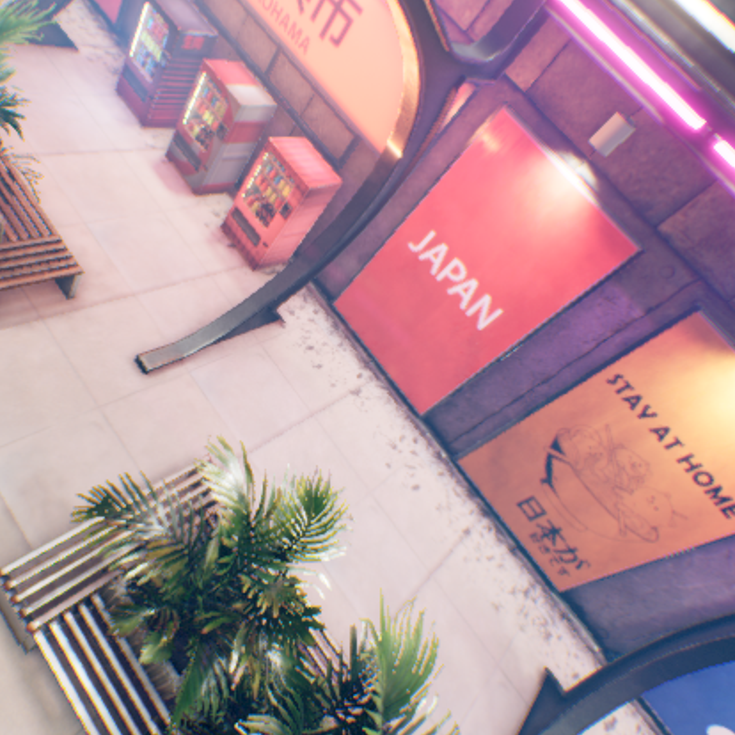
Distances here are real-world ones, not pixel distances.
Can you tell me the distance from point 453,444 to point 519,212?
4100mm

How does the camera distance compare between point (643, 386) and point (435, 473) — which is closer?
point (643, 386)

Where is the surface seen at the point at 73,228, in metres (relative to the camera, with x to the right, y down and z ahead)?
(-4.61, -2.18, 8.33)

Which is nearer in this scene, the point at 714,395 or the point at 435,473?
the point at 714,395

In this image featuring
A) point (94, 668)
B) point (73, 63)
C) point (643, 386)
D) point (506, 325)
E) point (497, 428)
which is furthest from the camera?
point (73, 63)

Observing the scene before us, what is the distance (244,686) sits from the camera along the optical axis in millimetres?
5018

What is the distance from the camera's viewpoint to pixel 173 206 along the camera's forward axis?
32.6 ft

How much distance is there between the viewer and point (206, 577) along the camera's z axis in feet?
17.4

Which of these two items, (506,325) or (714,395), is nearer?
(714,395)

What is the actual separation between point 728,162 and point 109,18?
11919 mm

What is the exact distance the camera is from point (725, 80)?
3522mm

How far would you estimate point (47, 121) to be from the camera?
923cm

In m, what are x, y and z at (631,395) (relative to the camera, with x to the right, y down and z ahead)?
(3.49, 0.37, 8.23)

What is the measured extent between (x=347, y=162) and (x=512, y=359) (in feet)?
13.9

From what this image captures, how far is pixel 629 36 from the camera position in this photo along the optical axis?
6.25 m

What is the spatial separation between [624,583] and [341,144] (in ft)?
27.2

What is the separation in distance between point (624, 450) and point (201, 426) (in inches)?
234

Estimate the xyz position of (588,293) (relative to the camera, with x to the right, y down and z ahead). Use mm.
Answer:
(2915, -1003, 8146)

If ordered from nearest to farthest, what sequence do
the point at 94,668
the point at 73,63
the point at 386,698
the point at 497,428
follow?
1. the point at 386,698
2. the point at 94,668
3. the point at 497,428
4. the point at 73,63

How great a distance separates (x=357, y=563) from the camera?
26.6 feet

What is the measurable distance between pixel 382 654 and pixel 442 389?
646 centimetres

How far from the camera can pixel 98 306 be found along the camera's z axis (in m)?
7.82

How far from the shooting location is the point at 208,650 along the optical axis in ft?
14.5
